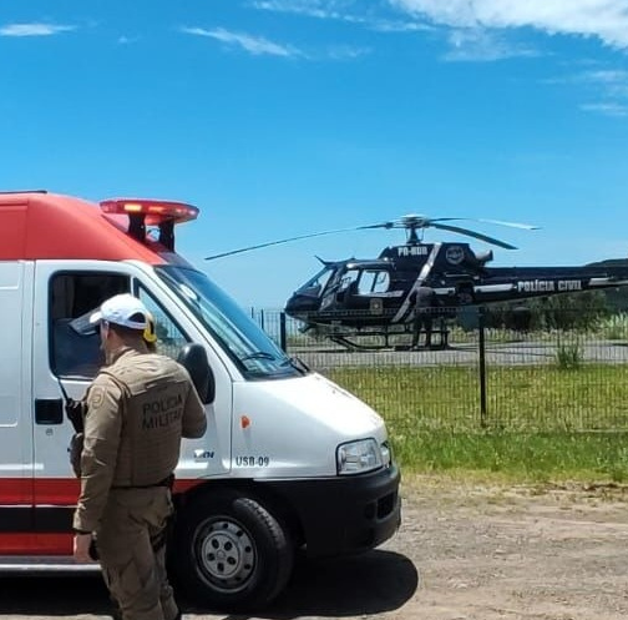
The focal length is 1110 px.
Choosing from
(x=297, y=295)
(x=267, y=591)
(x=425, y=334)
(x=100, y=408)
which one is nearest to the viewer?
(x=100, y=408)

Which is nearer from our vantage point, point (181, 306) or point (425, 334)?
point (181, 306)

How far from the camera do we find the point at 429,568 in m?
7.71

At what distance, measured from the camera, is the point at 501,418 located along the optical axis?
1524 cm

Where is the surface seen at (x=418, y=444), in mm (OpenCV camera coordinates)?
(1240, 1605, 13182)

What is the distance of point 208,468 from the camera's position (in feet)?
21.5

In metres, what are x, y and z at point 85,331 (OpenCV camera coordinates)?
(-1.39, 0.13, 6.74)

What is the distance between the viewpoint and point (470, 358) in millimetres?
18767

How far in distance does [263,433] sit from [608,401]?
11023 millimetres

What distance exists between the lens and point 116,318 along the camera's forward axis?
4968mm

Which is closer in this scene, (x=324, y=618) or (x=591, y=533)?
(x=324, y=618)

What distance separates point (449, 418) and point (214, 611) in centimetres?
930

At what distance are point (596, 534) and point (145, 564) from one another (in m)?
4.88

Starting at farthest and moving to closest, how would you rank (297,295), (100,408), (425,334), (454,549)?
1. (297,295)
2. (425,334)
3. (454,549)
4. (100,408)

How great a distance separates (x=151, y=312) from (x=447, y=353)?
40.8ft

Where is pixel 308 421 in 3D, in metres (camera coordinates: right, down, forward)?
(-0.03, 0.66, 6.60)

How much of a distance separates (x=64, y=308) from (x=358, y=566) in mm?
2805

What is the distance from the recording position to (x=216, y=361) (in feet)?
21.9

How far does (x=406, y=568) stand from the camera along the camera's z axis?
774cm

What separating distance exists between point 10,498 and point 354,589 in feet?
7.49

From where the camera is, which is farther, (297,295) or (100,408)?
(297,295)

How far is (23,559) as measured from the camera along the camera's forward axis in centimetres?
667

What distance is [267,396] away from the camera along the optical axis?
6618 mm
